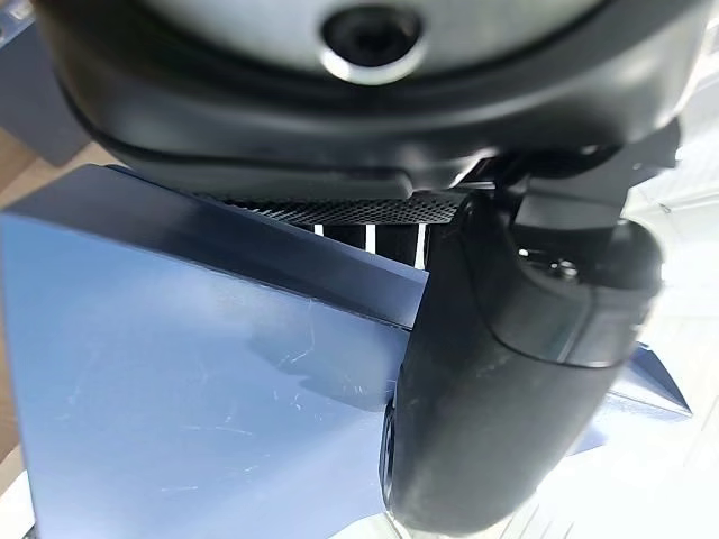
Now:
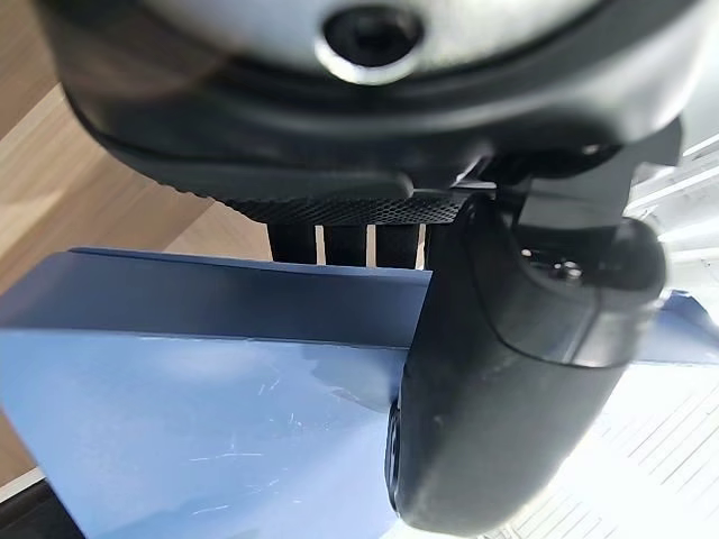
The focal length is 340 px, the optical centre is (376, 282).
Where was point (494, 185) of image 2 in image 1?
on the gripper
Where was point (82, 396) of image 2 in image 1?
out of view
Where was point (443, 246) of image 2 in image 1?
on the gripper
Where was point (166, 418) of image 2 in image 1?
out of view
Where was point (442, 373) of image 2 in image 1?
on the gripper
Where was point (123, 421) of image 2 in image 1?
out of view
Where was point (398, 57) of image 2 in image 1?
on the gripper
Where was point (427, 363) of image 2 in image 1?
on the gripper
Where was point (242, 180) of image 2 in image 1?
on the gripper
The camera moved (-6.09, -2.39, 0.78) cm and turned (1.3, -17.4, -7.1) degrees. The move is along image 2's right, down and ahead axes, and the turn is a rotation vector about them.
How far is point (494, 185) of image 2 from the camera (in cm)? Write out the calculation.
In image 1: it moves with the camera, so can't triangulate
Estimated depth: about 6.0 cm
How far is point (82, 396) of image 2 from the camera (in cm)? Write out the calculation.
In image 1: out of view, so can't triangulate
Estimated depth: about 9.9 cm
